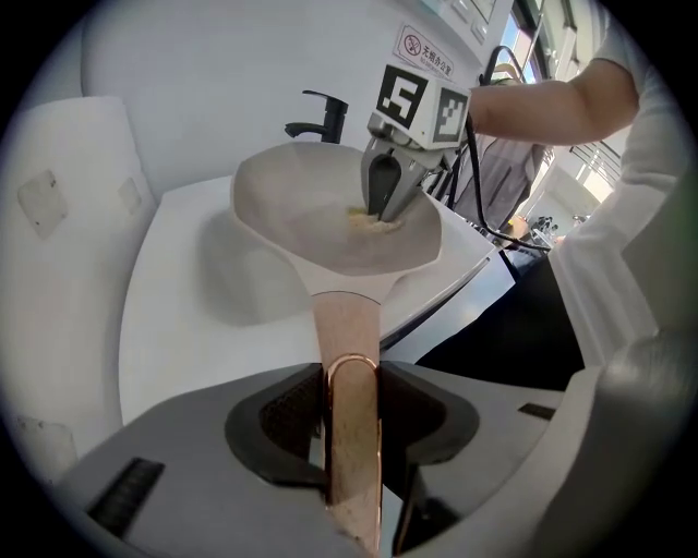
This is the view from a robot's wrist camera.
Q1. Okay, point (253,253) versus point (457,166): which one's closer to the camera?
A1. Point (253,253).

Q2. need distance point (381,173) to point (253,253)
A2. 0.205m.

Q3. What's the z-distance of point (373,415) from the camera?
A3. 0.074m.

Q4. Which is closest to the camera between point (446,190) and point (417,308)?
A4. Point (417,308).

Q5. From where this photo was taken, how far away is point (381,173)?
A5. 0.206m.

